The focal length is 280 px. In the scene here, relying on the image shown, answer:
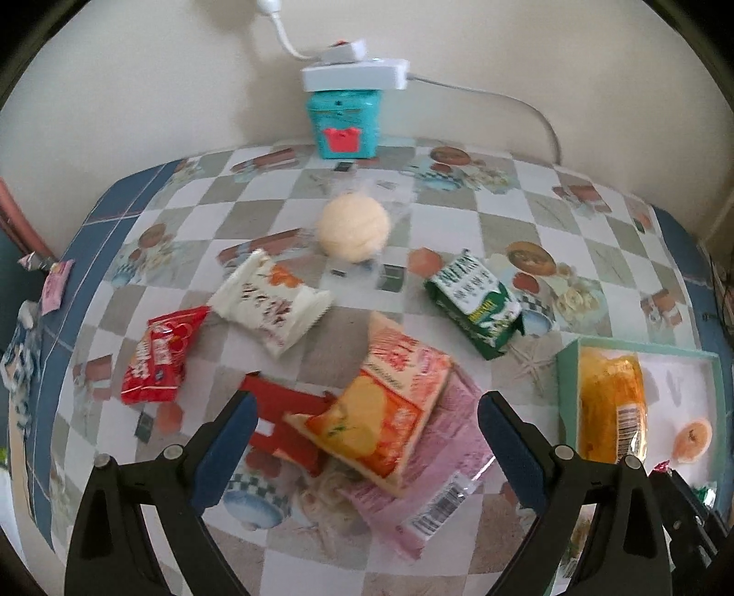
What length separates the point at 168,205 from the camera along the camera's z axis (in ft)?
0.989

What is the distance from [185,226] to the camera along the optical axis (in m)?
0.274

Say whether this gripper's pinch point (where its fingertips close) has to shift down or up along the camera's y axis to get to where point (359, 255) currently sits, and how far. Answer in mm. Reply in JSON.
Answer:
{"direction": "up", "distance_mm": 80}

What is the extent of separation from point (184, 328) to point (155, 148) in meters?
0.450

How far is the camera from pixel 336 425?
0.120 meters

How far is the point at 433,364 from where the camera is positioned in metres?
0.154

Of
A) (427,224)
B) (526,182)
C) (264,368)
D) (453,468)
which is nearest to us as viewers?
(453,468)

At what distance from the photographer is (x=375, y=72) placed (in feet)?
0.685

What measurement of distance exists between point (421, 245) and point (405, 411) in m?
0.152

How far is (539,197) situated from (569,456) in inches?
12.22

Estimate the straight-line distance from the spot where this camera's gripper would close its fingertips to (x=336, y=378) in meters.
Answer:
0.058

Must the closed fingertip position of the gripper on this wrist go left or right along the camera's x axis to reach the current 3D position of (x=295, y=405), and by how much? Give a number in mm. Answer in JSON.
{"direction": "left", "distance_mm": 40}

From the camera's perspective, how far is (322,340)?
0.199 meters

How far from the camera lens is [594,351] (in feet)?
0.492

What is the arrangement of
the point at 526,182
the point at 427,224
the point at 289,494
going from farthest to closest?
the point at 526,182
the point at 427,224
the point at 289,494

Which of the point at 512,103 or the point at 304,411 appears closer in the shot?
the point at 304,411

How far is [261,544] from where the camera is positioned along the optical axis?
13.0cm

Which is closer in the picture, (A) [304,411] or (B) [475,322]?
(A) [304,411]

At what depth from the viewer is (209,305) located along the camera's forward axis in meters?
0.203

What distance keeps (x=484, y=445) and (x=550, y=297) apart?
0.149m

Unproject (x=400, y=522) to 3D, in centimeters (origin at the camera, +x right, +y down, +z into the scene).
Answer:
(1.8, 10.5, 11.4)

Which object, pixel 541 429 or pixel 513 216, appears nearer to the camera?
pixel 541 429

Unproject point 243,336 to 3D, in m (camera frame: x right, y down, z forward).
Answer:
(-0.094, 0.016, 0.203)

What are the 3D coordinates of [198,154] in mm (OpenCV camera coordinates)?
(-288, -278, 366)

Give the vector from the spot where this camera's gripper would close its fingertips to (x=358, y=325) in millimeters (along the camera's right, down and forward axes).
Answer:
(-5, -27, 73)

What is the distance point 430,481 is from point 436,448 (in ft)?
0.058

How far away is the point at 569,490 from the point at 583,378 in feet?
0.457
